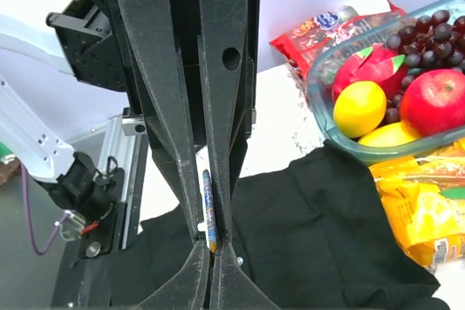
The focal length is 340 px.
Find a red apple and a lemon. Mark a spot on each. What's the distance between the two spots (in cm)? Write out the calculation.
Red apple: at (436, 98), depth ≈ 37.9 cm
Lemon: at (359, 107), depth ≈ 44.3 cm
Difference in the image plane ≈ 6.3 cm
Depth difference = 44.3 − 37.9 = 6.4 cm
Distance = √(difference in the image plane² + depth difference²) = √(6.3² + 6.4²) = 9.0 cm
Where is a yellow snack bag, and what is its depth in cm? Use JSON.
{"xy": [445, 203], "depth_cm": 35.7}
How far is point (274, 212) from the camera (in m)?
0.51
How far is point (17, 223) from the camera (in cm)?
75.8
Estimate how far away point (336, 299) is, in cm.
40.9
